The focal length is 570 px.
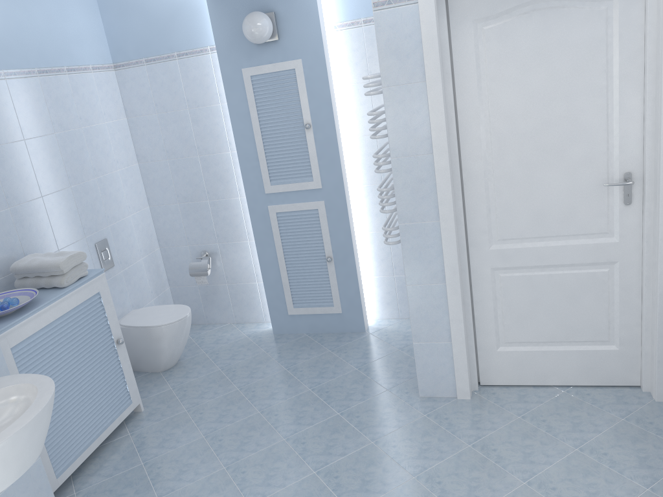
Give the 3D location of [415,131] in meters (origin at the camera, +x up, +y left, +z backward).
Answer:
(0.55, -0.40, -2.70)

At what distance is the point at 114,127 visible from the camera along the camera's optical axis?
403 centimetres

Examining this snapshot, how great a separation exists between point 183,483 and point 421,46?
2.34 metres

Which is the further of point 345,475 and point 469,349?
point 469,349

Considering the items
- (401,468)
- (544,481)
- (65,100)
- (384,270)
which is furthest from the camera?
(384,270)

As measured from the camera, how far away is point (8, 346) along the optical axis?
8.43 ft

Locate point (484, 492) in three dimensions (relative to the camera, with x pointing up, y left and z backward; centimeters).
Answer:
(-103, -65, -242)

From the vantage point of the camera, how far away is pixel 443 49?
8.60ft

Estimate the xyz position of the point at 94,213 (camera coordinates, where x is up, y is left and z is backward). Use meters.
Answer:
(0.23, 1.56, -3.78)

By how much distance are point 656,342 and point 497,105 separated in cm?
136

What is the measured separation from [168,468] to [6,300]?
45.1 inches

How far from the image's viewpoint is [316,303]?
4058mm

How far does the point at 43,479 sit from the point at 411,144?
228 centimetres

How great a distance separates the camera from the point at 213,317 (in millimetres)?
4563

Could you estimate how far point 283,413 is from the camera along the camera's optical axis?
3226 mm

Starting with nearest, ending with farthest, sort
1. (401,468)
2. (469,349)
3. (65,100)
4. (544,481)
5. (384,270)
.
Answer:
(544,481) < (401,468) < (469,349) < (65,100) < (384,270)

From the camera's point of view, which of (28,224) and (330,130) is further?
(330,130)

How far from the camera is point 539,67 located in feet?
8.49

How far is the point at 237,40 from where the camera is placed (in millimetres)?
3582

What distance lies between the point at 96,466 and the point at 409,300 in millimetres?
1859

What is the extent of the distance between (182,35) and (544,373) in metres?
3.10

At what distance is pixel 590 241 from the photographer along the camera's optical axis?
2780mm

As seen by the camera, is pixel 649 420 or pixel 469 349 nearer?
pixel 649 420
